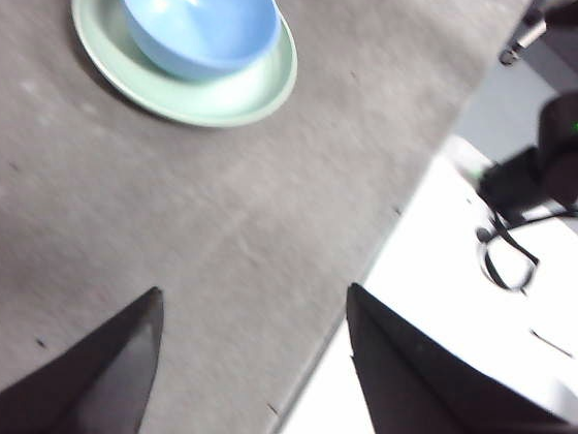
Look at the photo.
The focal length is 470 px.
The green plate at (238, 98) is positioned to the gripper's left.
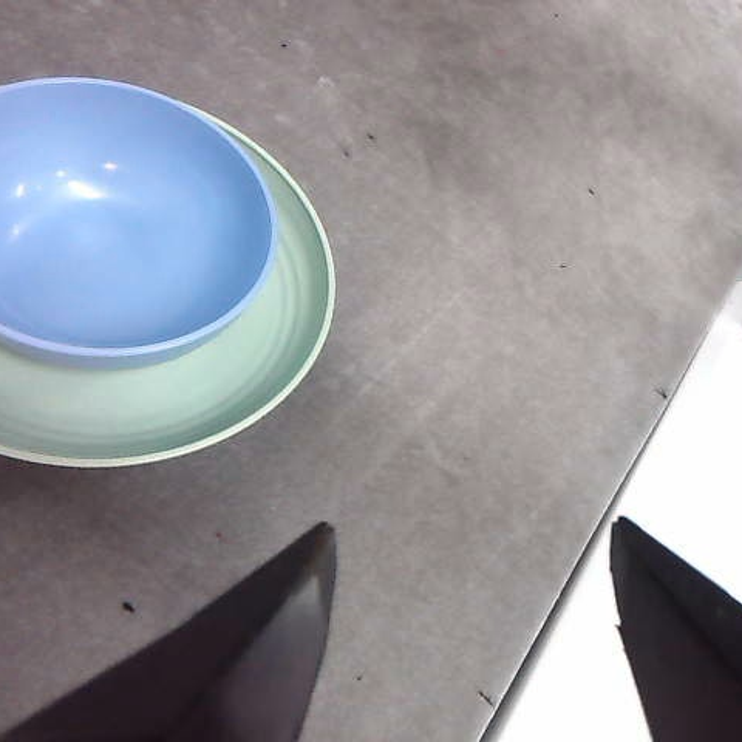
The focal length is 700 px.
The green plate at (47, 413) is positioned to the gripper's left.
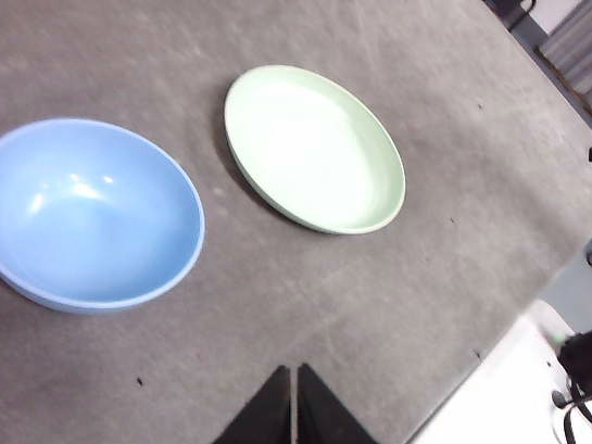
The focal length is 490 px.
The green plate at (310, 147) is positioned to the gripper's right.
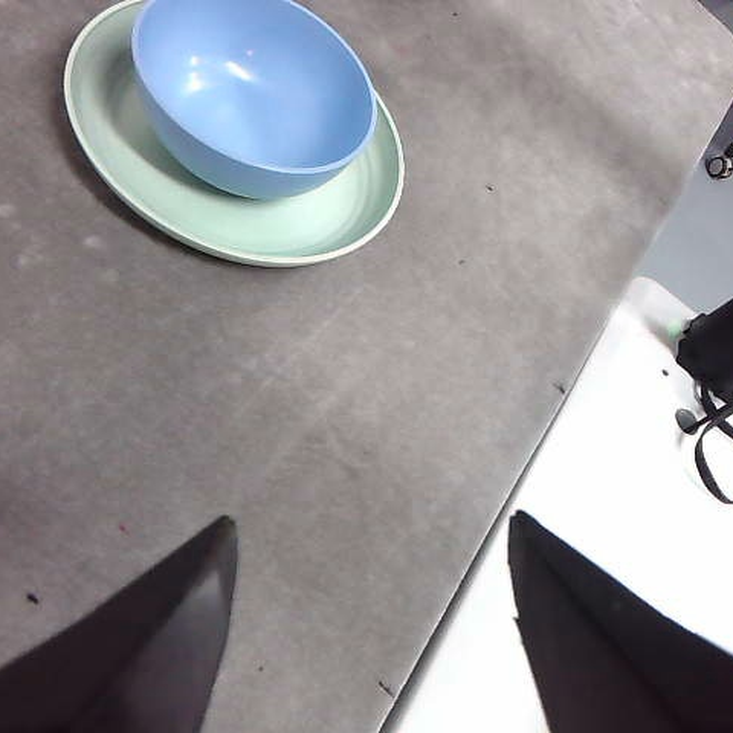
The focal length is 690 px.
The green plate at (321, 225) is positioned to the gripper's left.
